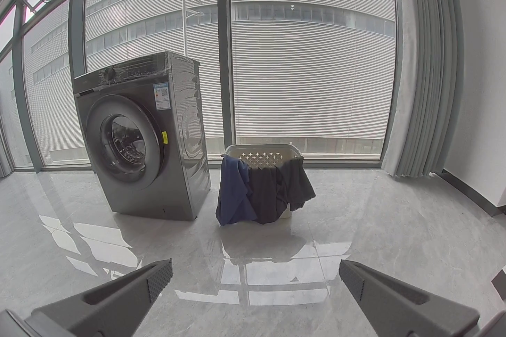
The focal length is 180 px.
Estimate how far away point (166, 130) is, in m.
0.724
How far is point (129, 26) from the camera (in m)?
1.108
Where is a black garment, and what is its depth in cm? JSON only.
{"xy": [295, 181], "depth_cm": 80.5}
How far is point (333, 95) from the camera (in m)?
1.366
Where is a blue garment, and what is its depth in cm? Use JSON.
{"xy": [233, 209], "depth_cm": 81.9}
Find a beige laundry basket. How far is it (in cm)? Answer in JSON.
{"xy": [258, 155], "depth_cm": 105.1}
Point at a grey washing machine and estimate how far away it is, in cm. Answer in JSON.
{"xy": [140, 107], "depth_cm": 64.6}
